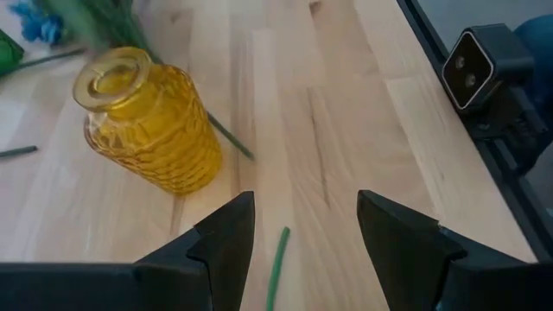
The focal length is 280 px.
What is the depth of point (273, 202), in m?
0.208
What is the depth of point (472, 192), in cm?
19.0
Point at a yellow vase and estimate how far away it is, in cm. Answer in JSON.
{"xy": [149, 130], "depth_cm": 15.5}
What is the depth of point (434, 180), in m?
0.199
